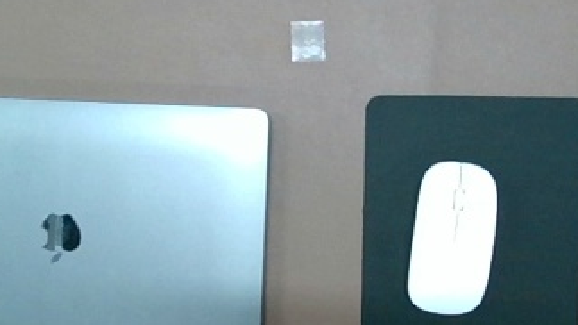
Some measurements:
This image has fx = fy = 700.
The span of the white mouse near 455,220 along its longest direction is 115 millimetres.
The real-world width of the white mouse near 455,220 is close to 59 millimetres.
